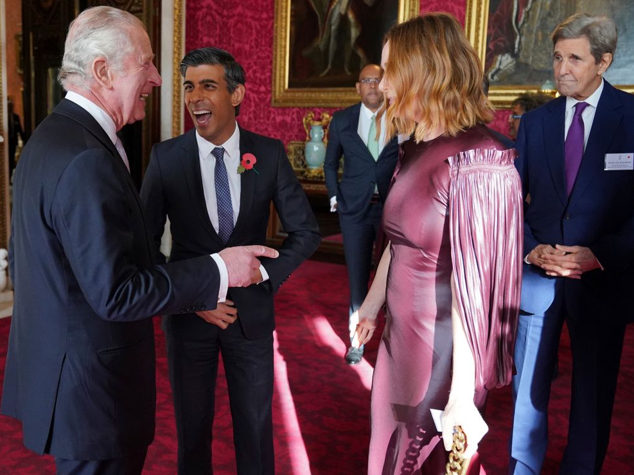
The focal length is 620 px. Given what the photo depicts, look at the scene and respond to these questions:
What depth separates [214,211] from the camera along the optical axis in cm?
234

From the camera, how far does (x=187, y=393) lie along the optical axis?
7.71 feet

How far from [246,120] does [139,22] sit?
7.13m

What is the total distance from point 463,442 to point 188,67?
1.66 m

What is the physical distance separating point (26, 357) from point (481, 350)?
4.01 feet

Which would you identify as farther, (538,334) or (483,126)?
(538,334)

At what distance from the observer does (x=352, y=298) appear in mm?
4643

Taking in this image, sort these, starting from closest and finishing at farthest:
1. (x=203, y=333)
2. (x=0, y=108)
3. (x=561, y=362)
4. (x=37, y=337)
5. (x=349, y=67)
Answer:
(x=37, y=337) → (x=203, y=333) → (x=561, y=362) → (x=0, y=108) → (x=349, y=67)

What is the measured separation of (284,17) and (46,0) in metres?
3.55

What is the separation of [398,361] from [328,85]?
21.7 ft

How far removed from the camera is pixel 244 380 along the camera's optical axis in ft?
7.81

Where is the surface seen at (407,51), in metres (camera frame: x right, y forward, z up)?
(0.26, 1.75, 0.52)

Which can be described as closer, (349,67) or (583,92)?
(583,92)

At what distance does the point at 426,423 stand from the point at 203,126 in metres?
1.33

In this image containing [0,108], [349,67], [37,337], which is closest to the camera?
[37,337]

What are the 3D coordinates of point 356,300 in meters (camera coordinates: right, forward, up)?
(0.29, 4.62, -0.47)

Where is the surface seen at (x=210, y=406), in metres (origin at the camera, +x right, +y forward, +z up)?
(-0.42, 2.42, -0.66)

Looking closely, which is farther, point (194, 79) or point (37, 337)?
point (194, 79)

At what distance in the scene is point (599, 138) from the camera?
2466 mm

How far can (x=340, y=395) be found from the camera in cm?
387

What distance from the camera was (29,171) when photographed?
1.57 metres

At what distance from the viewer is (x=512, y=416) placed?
2.63 meters

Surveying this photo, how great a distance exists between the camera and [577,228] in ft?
8.17
